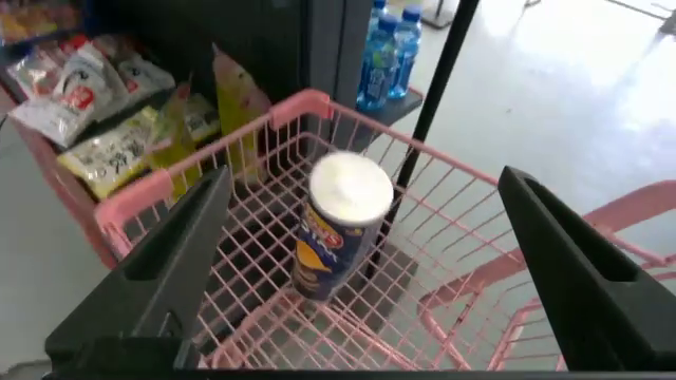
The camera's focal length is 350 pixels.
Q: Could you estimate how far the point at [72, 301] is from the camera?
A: 979 millimeters.
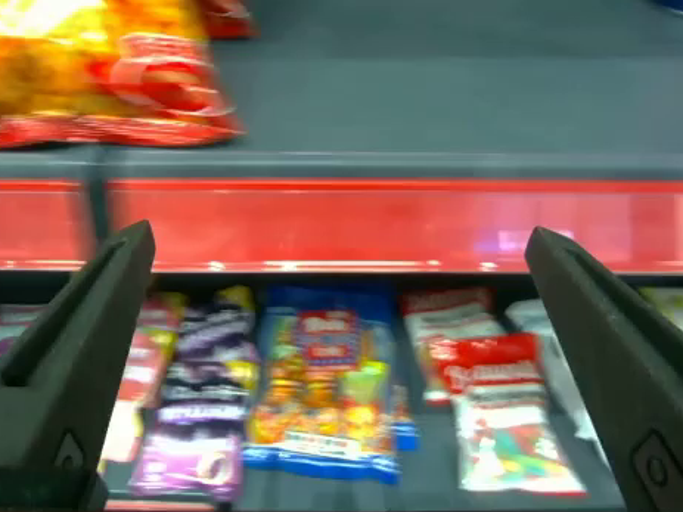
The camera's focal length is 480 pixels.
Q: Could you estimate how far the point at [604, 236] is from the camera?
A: 212 millimeters.
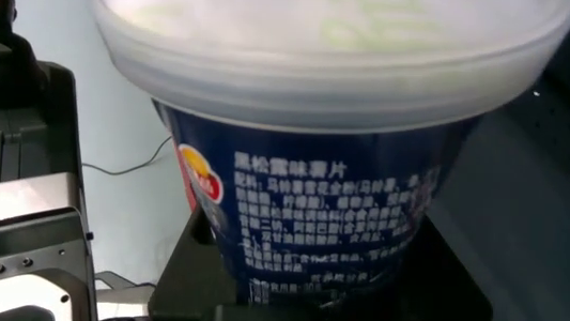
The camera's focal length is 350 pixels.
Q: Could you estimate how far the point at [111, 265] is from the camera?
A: 1115 millimeters.
